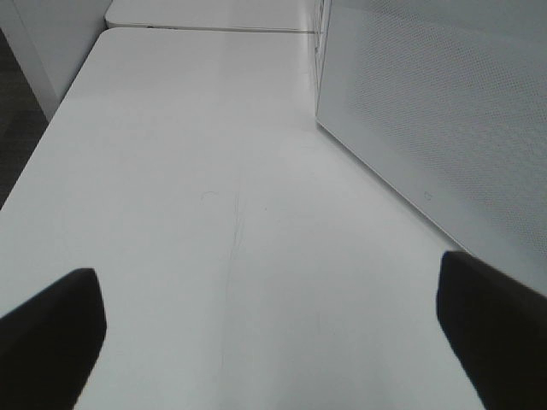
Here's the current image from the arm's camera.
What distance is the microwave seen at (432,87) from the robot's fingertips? ~12.0 in
